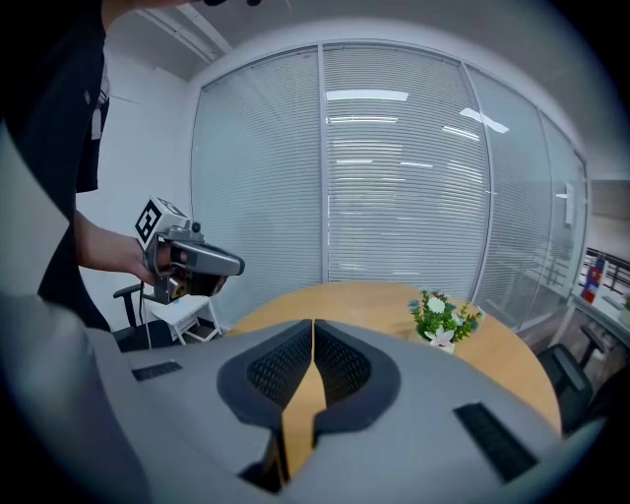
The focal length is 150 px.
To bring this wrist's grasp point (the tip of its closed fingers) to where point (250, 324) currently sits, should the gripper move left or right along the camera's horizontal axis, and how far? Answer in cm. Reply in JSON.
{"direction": "left", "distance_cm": 21.4}

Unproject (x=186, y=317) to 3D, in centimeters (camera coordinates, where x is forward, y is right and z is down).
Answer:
(85.8, -97.1, 51.6)

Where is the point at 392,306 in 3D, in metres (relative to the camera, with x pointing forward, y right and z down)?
(0.546, 0.316, 0.234)

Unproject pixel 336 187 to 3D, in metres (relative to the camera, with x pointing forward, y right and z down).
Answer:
(0.797, 0.120, -0.349)

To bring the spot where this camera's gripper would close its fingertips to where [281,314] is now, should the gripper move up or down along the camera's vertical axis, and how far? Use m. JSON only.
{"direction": "down", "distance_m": 0.190}

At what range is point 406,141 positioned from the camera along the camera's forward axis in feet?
2.154

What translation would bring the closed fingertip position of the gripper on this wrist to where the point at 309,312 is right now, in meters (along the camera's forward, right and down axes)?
(0.429, -0.013, 0.186)

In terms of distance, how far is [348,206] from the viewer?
31.83 inches

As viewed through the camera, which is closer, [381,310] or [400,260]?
[381,310]

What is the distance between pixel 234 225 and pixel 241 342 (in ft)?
3.489

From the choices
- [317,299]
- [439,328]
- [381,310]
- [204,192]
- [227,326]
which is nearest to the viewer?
[439,328]

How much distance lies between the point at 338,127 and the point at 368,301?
36.92 inches

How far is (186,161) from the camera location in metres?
0.906

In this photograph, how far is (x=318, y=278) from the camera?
3.087 feet

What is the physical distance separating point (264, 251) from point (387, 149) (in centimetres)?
98.1

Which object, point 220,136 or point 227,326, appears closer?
point 220,136

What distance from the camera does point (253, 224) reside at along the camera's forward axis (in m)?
0.939

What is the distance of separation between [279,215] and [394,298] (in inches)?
30.63

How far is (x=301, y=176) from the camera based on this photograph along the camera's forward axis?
81.9 centimetres

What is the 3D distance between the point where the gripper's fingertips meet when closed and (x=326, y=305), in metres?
0.504

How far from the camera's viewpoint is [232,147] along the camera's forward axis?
84.2cm

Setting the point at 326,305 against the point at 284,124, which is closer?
the point at 326,305

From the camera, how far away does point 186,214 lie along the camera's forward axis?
39.67 inches

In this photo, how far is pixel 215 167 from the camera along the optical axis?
897 mm

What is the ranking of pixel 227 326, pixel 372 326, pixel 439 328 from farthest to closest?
pixel 227 326
pixel 372 326
pixel 439 328

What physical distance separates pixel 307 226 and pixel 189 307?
1152 mm

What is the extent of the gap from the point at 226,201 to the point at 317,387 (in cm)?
112.7
